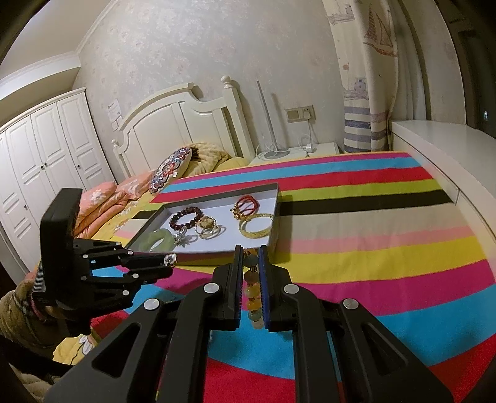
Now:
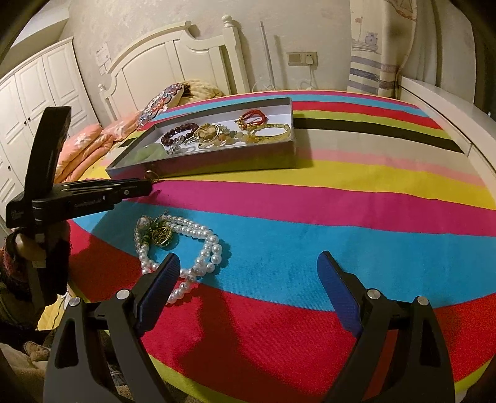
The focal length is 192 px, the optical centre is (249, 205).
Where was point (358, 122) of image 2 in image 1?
[342, 198]
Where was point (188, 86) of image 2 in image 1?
[196, 149]
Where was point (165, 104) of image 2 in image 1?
[175, 170]
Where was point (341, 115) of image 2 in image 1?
[326, 192]
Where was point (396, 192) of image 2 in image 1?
[361, 279]
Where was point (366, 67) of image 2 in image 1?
[359, 116]
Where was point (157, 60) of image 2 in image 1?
[165, 121]
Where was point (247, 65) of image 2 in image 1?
[249, 125]
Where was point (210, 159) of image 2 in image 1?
[207, 257]
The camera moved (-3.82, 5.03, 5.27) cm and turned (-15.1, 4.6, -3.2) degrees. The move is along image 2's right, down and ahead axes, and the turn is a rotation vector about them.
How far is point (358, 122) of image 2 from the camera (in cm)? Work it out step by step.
In image 1: (342, 198)
Lens distortion: too large to triangulate
Estimated depth ≈ 25.5 cm
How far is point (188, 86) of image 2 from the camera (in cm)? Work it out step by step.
In image 1: (196, 149)
Lens distortion: too large to triangulate
Estimated depth ≈ 100.7 cm
